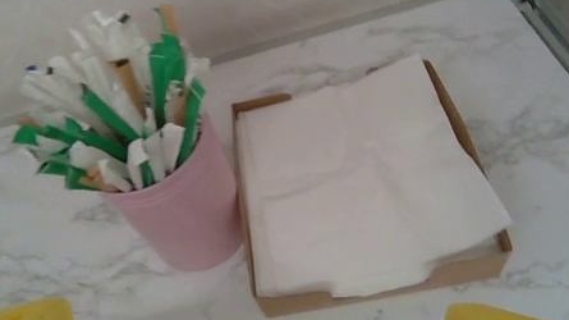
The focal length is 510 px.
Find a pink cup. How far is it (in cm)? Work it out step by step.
Location: (186, 214)
Endpoints: (147, 239), (232, 174)
Span in pixels = √((232 − 147)² + (239 − 174)²) = 107 px
Physical span ≈ 9.2 cm
Depth = focal length × physical span / span in pixels = 510 × 9.2 / 107 = 43.9 cm
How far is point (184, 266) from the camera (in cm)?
48.1
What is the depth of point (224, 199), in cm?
43.8
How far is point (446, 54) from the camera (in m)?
0.58
